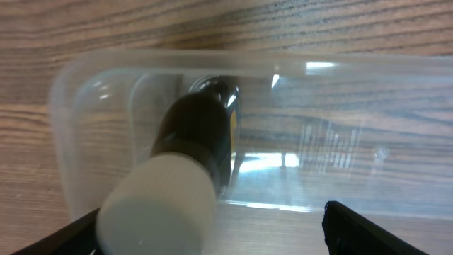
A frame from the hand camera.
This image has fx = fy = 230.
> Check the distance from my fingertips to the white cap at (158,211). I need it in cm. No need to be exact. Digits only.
4
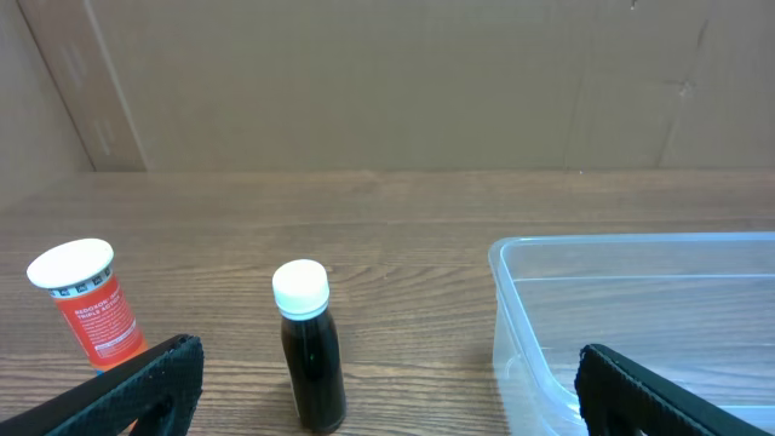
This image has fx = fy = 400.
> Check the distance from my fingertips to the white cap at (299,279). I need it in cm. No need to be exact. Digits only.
13
